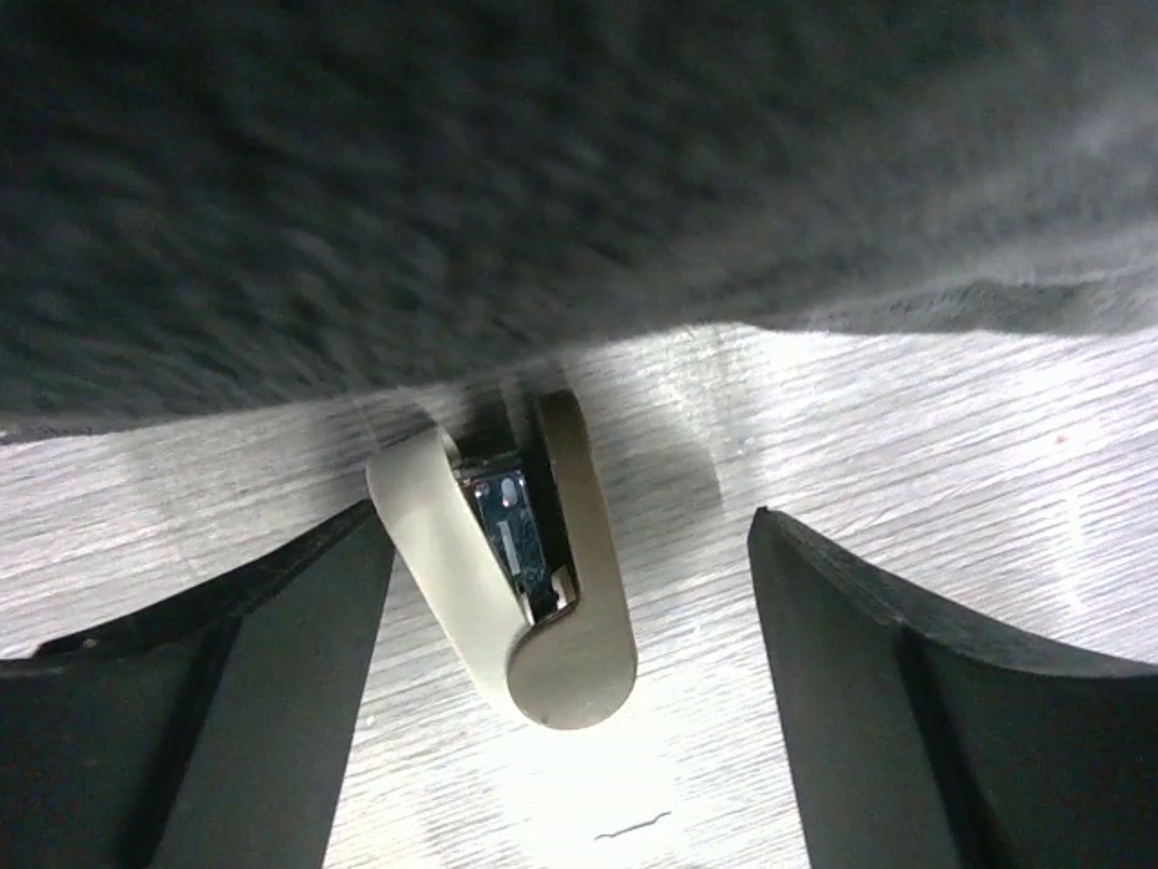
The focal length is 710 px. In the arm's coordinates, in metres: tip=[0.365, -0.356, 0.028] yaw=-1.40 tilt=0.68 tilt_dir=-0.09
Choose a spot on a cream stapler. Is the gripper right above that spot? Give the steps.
Cream stapler: at (527, 580)
Going straight down, the gripper lands at: (568, 517)
Error right in the image ≈ -0.011 m
Error up in the image ≈ -0.009 m
Image right, in the arm's axes = (cos(yaw), sin(yaw)) = (cos(-1.40), sin(-1.40)) = (0.170, -0.985)
Image up, in the arm's axes = (-sin(yaw), cos(yaw)) = (0.985, 0.170)
Move = error right * image right + error up * image up = -0.011 * (0.170, -0.985) + (-0.009) * (0.985, 0.170) = (-0.011, 0.009) m
New position = tip + move = (0.365, -0.356) + (-0.011, 0.009) = (0.354, -0.347) m
Length of the move = sqrt((-0.011)^2 + 0.009^2) = 0.014 m
Lined up (within 0.02 m)? 0.014 < 0.02, so yes
